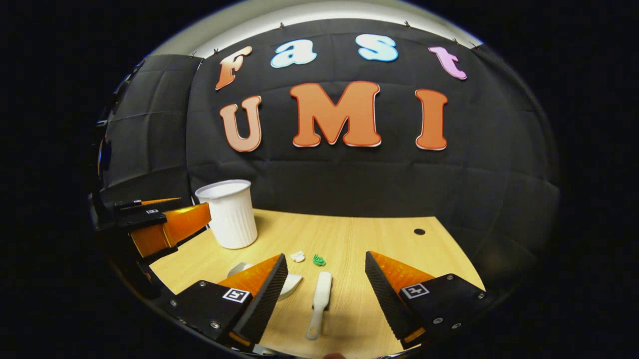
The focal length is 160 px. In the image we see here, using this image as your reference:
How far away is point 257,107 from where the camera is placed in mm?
579

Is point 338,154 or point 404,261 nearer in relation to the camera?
point 404,261

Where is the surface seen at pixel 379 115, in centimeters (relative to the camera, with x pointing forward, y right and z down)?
(51.0, 21.5, -28.1)

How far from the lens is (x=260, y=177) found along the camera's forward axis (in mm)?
690

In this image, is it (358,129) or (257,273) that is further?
(358,129)

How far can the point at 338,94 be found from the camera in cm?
51.1

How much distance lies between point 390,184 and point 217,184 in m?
0.696

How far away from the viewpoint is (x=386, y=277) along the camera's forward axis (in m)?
0.091

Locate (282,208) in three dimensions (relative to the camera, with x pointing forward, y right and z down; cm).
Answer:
(73.6, -17.9, 13.3)

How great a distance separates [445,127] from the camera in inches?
17.95

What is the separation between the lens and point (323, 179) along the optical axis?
0.643 metres

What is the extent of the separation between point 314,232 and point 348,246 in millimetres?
157

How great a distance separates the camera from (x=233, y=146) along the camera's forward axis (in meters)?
0.656

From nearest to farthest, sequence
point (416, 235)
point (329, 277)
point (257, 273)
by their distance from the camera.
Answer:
point (257, 273)
point (329, 277)
point (416, 235)

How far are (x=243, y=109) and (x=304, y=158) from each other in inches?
15.47

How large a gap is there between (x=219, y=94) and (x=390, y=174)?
933 millimetres

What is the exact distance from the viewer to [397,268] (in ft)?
0.331
